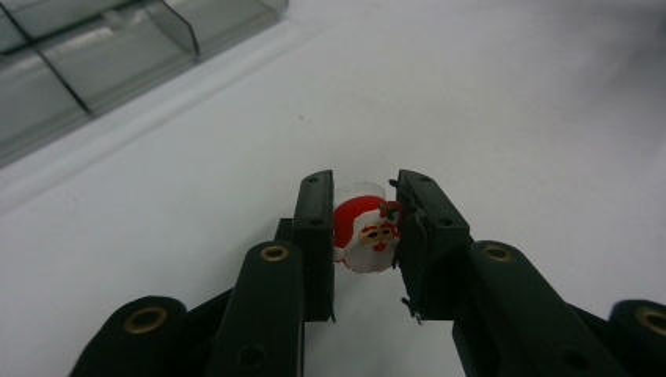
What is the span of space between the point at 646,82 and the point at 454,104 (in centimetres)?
12.1

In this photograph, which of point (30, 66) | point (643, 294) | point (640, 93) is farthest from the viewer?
point (640, 93)

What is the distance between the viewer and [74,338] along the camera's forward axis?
0.119m

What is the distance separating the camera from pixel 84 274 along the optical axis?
13.0cm

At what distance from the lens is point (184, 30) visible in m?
0.179

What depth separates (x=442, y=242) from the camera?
0.068 m

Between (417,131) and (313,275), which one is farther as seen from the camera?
(417,131)

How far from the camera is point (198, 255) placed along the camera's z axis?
13.6 cm

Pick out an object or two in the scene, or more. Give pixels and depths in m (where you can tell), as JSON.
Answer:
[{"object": "white table", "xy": [509, 118], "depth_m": 0.180}, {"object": "clear plastic ring", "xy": [365, 234]}]

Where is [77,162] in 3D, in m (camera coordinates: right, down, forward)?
(-0.115, -0.012, 0.152)

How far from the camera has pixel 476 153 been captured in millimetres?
168

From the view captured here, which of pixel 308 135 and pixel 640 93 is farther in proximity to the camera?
pixel 640 93

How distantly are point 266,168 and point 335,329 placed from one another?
7.5 centimetres

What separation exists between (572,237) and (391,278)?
0.084 metres

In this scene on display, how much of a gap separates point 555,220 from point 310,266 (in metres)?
0.131

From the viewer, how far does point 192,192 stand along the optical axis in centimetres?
14.9

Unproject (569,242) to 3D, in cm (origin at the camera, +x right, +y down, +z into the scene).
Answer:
(10.3, 2.4, 14.8)

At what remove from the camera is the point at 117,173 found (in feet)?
0.494
